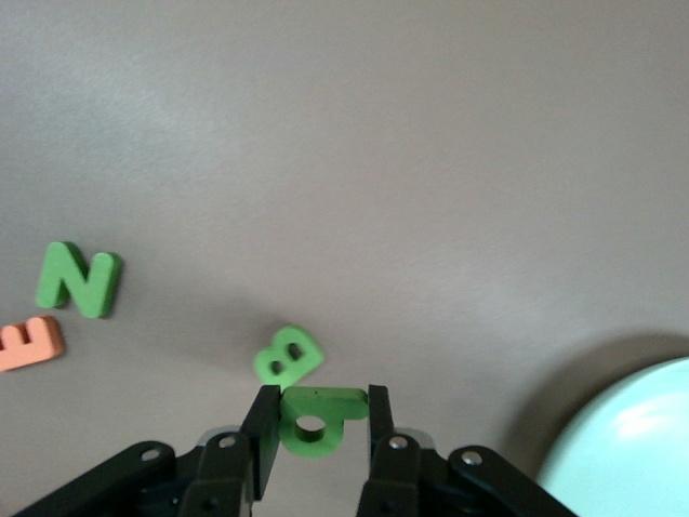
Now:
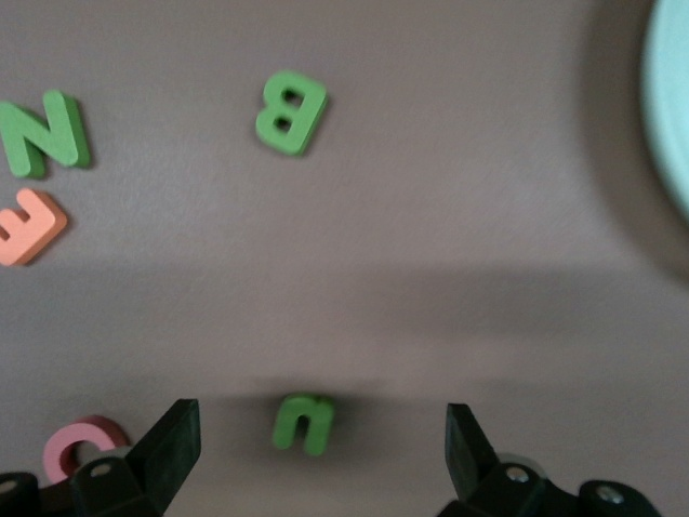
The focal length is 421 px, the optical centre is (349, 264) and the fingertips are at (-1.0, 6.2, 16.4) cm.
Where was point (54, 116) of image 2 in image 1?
[96, 274]
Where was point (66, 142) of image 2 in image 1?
[95, 298]
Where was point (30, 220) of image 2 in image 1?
[29, 344]
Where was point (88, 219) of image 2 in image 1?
[80, 353]
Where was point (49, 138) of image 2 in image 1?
[82, 289]
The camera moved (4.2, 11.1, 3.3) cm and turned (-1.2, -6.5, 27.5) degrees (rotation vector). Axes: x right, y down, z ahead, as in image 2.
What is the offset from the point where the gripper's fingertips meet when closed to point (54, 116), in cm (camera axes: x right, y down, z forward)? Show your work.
Same point in image 1: (96, 274)
Lens distortion: small
Corrected for the turn = (96, 274) rotated by (1.2, 6.5, -27.5) degrees = (185, 363)
Parallax in y = 363 - 116 = 247 px
Pixels from centre = 363 - 264 = 99 px
Depth = (focal length * move down - pixels from centre * move ahead) / parallax = (421 * 11.1 - 99 * 3.3) / 247 = (4673.1 - 326.7) / 247 = 4346.4 / 247 = 17.6 cm
Right of the camera ~ -12.5 cm
Down from the camera ~ -6.3 cm
Offset = (right, down, depth) - fingertips = (-12.5, -6.3, 17.6) - (-1.0, 6.2, 16.4) = (-11.5, -12.5, 1.2) cm
If I closed now, would that point be between the fingertips? no
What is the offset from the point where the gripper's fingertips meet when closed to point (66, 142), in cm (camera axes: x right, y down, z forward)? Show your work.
Same point in image 1: (95, 298)
Lens distortion: small
Corrected for the turn = (95, 298) rotated by (1.2, 6.5, -27.5) degrees = (194, 384)
Parallax in y = 384 - 142 = 242 px
Pixels from centre = 384 - 264 = 120 px
Depth = (focal length * move down - pixels from centre * move ahead) / parallax = (421 * 11.1 - 120 * 3.3) / 242 = (4673.1 - 396) / 242 = 4277.1 / 242 = 17.7 cm
Right of the camera ~ -12.1 cm
Down from the camera ~ -5.2 cm
Offset = (right, down, depth) - fingertips = (-12.1, -5.2, 17.7) - (-1.0, 6.2, 16.4) = (-11.1, -11.4, 1.3) cm
If I closed now, would that point be between the fingertips? no
